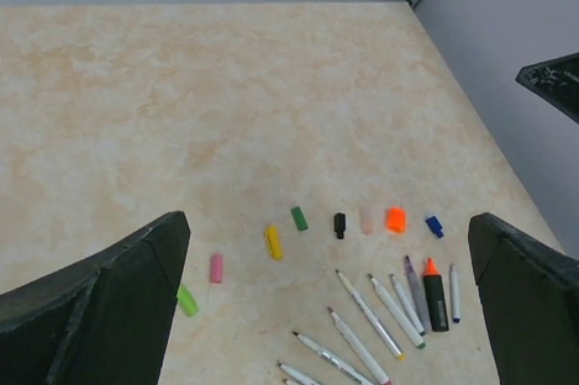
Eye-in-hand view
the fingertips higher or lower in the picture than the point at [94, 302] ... Higher.
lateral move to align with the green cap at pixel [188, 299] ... 14.9 centimetres to the left.
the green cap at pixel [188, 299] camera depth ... 50.6 centimetres.
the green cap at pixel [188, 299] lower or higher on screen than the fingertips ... Lower.
